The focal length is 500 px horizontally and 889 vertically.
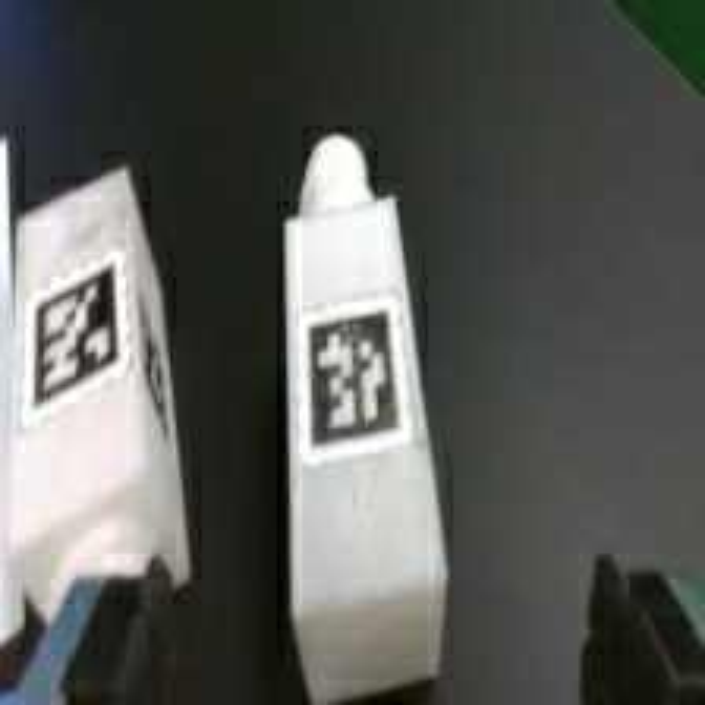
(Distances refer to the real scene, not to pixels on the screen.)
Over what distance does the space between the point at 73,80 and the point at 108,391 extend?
0.14 m

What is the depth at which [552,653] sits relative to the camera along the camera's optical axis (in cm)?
11.9

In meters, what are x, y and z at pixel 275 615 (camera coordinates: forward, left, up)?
(0.127, 0.021, -0.039)

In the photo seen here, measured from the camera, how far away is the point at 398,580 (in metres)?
0.10

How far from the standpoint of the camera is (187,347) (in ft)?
0.53

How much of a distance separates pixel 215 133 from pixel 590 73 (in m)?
0.15

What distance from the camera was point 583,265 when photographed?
164 millimetres

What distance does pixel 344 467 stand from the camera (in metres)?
0.11

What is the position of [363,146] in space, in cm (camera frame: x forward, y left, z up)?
(19.3, -0.2, 4.4)

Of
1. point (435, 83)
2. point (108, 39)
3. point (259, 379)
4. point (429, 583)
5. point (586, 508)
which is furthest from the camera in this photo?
point (108, 39)

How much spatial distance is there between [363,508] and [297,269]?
44 millimetres

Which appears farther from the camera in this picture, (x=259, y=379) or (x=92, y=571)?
(x=259, y=379)

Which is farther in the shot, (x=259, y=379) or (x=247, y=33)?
(x=247, y=33)

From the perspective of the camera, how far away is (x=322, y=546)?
100 mm

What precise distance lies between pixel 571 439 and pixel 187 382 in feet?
0.38

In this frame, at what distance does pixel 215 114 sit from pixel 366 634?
14.9 centimetres

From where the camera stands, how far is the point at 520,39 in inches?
8.38

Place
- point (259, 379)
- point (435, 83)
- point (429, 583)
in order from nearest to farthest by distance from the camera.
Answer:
point (429, 583), point (259, 379), point (435, 83)

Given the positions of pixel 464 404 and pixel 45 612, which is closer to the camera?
pixel 45 612

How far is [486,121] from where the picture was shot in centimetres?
19.4

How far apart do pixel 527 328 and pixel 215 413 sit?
0.10 metres

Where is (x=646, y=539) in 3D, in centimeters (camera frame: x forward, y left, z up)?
(12.8, -7.4, -2.8)

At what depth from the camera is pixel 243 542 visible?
135 mm
